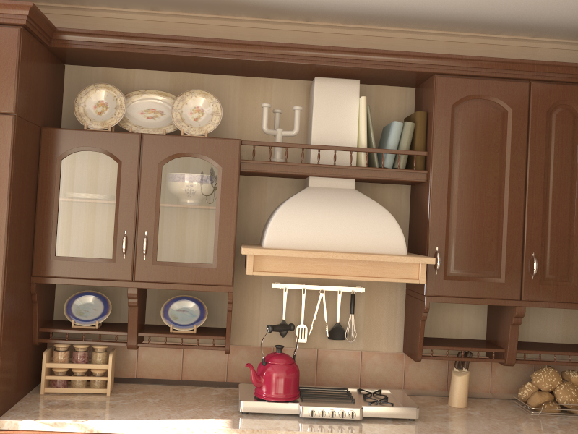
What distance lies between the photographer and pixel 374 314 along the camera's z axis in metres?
2.96

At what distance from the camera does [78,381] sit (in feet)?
8.65

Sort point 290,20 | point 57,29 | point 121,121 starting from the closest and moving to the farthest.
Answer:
1. point 57,29
2. point 121,121
3. point 290,20

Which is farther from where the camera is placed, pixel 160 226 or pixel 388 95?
pixel 388 95

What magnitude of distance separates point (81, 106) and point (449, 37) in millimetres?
1680

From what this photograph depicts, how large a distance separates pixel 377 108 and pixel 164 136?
39.7 inches

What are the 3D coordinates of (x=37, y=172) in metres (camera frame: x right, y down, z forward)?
(-1.01, -0.18, 2.54)

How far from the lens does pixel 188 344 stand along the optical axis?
9.44ft

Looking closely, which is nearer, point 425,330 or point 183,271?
point 183,271

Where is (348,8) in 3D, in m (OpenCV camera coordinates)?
(0.25, -0.88, 2.69)

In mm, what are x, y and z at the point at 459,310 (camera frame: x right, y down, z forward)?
(783, 430, 2992)

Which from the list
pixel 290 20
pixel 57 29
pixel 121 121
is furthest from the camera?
pixel 290 20

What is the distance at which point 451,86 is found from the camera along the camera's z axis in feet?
8.81

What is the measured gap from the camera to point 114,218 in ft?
8.43

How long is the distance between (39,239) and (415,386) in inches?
69.6

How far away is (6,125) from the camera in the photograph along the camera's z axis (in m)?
2.24

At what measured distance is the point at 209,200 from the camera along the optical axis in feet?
8.54

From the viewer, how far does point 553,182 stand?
2724mm

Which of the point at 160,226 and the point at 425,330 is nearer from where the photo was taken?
the point at 160,226

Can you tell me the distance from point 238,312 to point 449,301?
0.92 metres

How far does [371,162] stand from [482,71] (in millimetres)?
591

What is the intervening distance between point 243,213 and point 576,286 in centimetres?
145

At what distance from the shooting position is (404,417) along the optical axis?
2537 millimetres
